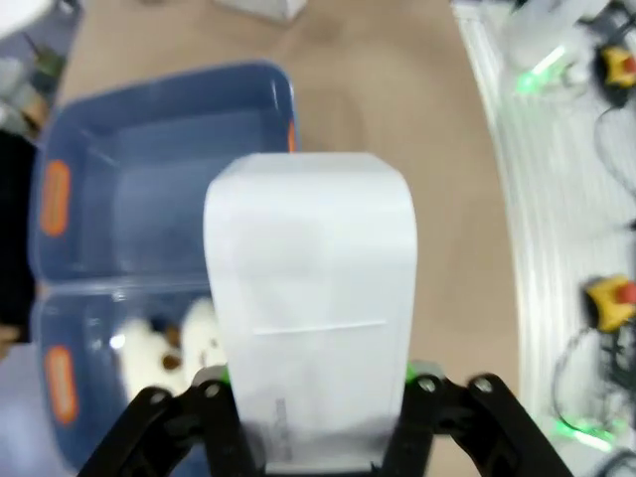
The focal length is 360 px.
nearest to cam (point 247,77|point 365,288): Point 365,288
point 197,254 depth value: 0.368 m
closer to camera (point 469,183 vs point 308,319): Point 308,319
